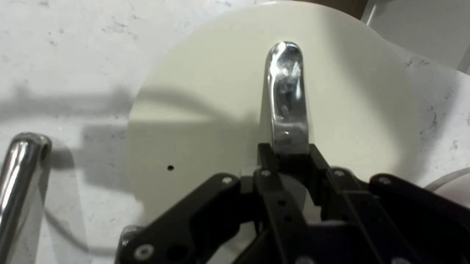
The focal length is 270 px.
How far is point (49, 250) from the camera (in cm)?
20.9
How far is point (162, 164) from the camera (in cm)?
17.2
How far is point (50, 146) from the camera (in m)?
0.187
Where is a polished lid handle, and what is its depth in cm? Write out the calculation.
Position in the image: (288, 91)
Opposite edges: (283, 41), (291, 154)
Span in pixels = sqrt((291 - 283)^2 + (154 - 41)^2) = 113 px
True span: about 6.4 cm
Depth = focal length * true span / span in pixels = 270 * 6.4 / 113 = 15.3 cm
